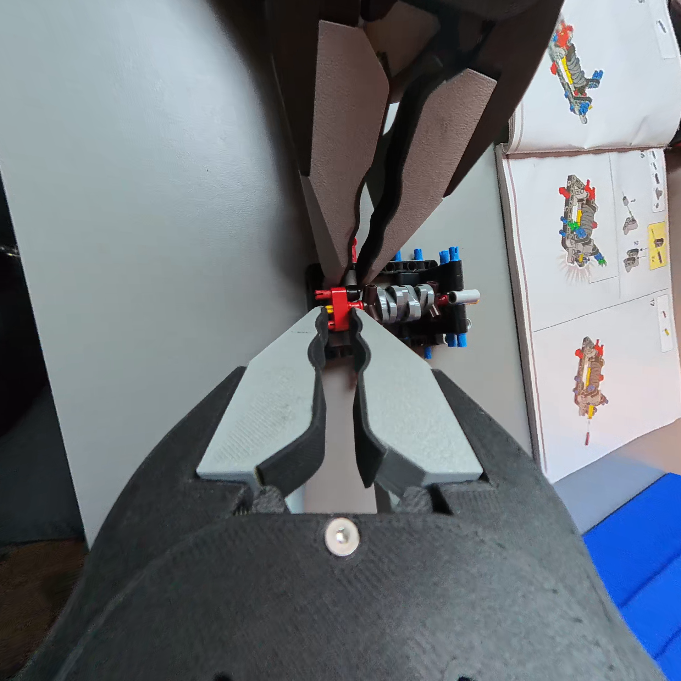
I need to know: is the point at (640, 544) nearer the camera than the point at (481, 514) is? True or false?
False
Estimate the distance between the camera and the point at (522, 307). Measure in cm. Leave out the unit.
22
Depth check: which is nearer the camera, the point at (277, 220) or the point at (1, 472)?
point at (277, 220)
how far between the point at (522, 307) and the point at (1, 472)
Measure in cm. Leave out the unit.
41
